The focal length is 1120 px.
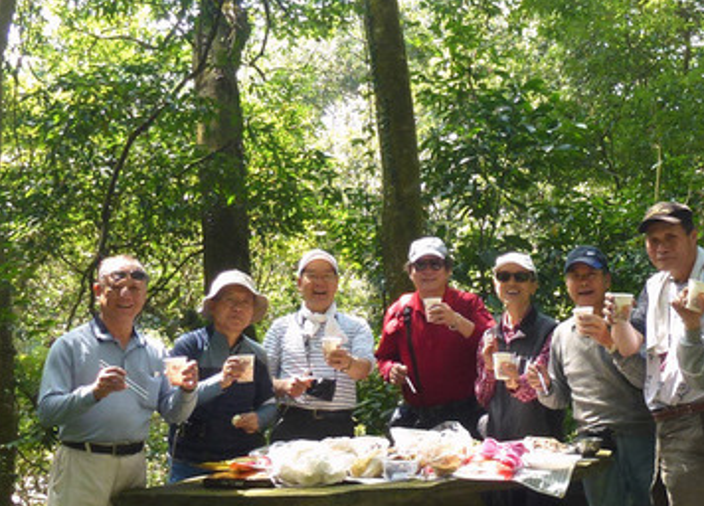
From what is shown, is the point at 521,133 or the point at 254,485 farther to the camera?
the point at 521,133

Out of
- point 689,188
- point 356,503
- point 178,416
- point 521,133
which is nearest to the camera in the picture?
point 356,503

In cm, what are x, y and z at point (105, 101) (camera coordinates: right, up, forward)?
(-206, 128, 997)

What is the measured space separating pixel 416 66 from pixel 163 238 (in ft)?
36.8

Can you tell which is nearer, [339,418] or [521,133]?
[339,418]

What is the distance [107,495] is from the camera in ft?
16.9

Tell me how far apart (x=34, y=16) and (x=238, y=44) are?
2.98m

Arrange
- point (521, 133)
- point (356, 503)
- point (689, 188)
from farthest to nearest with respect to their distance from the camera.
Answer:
1. point (689, 188)
2. point (521, 133)
3. point (356, 503)

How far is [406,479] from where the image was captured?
4955 mm

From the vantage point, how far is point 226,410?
5793mm

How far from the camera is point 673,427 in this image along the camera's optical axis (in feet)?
16.0

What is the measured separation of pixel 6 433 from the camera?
997cm

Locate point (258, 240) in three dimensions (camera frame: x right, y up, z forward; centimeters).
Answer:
(-106, 14, 1329)

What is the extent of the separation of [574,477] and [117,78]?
6.58 m

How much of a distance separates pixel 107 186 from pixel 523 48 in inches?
478

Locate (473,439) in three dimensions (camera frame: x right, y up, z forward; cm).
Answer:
(62, -96, 564)

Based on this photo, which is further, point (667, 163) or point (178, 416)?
point (667, 163)

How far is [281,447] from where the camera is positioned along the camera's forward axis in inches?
206

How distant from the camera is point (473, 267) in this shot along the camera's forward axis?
9132 millimetres

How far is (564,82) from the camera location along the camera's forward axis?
16.4 meters

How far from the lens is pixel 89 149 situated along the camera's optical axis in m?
10.2

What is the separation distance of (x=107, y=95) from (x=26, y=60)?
19.6 ft

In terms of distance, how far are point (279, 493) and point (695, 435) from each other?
185 cm
